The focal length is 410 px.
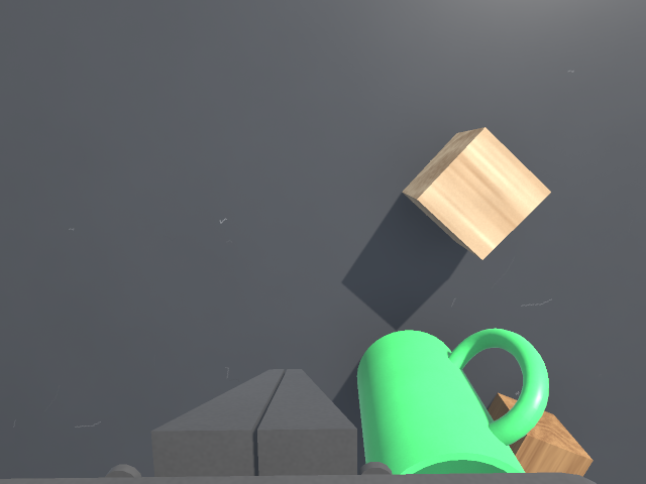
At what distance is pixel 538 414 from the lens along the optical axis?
0.16 meters

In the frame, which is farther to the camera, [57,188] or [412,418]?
[57,188]

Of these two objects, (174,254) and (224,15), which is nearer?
(224,15)

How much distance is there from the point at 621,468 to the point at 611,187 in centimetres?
18.9

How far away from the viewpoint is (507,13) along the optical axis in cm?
22.0

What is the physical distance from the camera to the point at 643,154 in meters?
0.23

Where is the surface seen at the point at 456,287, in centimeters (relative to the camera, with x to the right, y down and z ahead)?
(8.2, 2.8, 25.1)

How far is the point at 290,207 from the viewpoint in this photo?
24.4cm

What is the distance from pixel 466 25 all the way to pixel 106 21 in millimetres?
198

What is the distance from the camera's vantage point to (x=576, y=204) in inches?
9.43

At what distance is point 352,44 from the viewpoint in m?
0.23

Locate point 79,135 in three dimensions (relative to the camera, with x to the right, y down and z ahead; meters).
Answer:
(-0.142, -0.062, 0.239)

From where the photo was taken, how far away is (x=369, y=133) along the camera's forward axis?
0.770 feet

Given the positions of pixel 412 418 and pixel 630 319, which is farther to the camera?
pixel 630 319

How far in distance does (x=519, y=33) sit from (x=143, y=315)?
0.900ft

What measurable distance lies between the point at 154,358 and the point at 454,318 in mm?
193

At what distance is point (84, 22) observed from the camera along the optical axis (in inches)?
8.93
